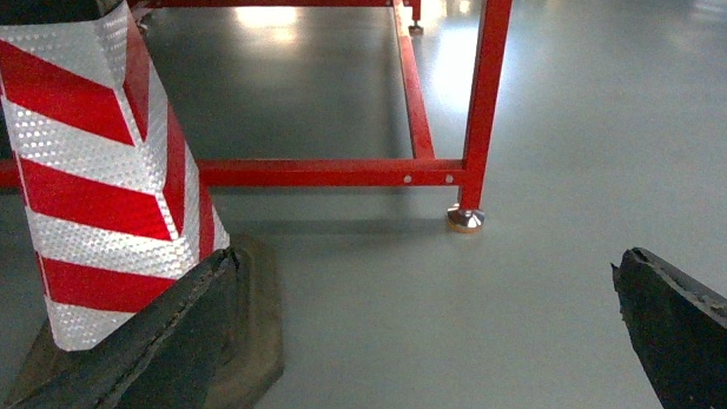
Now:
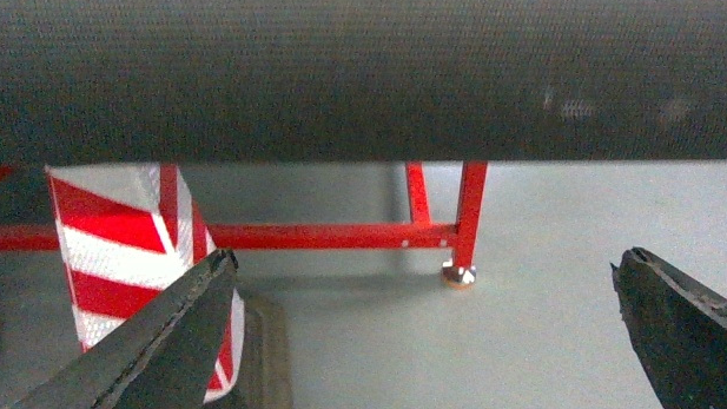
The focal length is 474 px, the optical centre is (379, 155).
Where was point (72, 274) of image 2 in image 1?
[23, 163]
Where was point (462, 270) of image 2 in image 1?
[469, 213]
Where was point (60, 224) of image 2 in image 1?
[7, 99]
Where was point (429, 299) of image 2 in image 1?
[433, 244]
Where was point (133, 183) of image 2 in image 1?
[93, 52]
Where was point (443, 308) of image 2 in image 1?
[448, 252]
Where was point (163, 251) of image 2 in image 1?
[130, 142]
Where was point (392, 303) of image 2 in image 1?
[393, 247]
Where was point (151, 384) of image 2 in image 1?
on the gripper
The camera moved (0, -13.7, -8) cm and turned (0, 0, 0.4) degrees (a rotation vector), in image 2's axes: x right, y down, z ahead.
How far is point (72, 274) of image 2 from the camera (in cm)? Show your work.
Same point in image 1: (23, 163)
Lens distortion: small
Corrected for the turn = (23, 163) rotated by (0, 0, -0.4) degrees = (23, 165)
Disparity in y = 165 - 274 = -109 px
Pixels from centre = 165 - 155 = 10 px
Depth = (focal length * move down - pixels from centre * move ahead) / disparity = (474 * (-13.7) - 10 * (-8)) / (-109) = (-6493.8 - (-80)) / (-109) = -6413.8 / (-109) = 58.8 cm
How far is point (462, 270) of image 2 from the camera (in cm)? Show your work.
Same point in image 1: (469, 213)
Lens distortion: small
Corrected for the turn = (469, 213) rotated by (0, 0, -0.4) degrees = (469, 212)
Disparity in y = 212 - 270 = -58 px
Pixels from centre = 212 - 155 = 57 px
Depth = (focal length * move down - pixels from centre * move ahead) / disparity = (474 * (-13.7) - 57 * (-8)) / (-58) = (-6493.8 - (-456)) / (-58) = -6037.8 / (-58) = 104.1 cm
